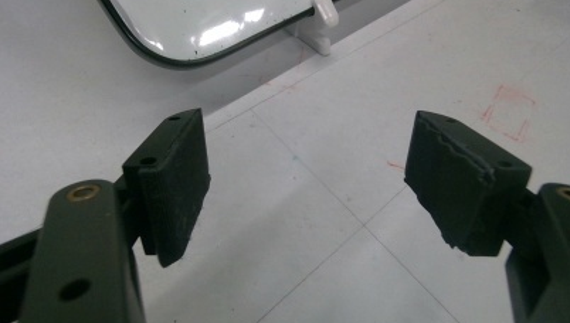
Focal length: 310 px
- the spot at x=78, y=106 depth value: 17.9 centimeters
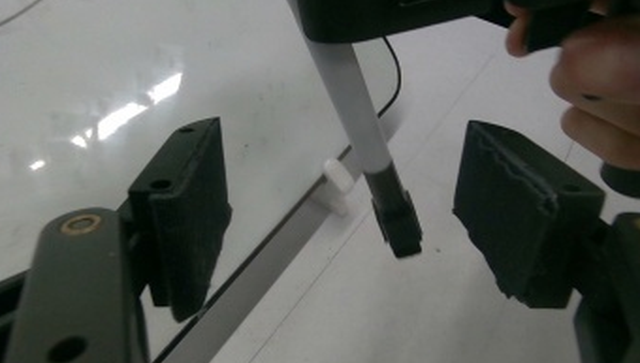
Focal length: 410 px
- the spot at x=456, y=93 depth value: 35.1 centimeters
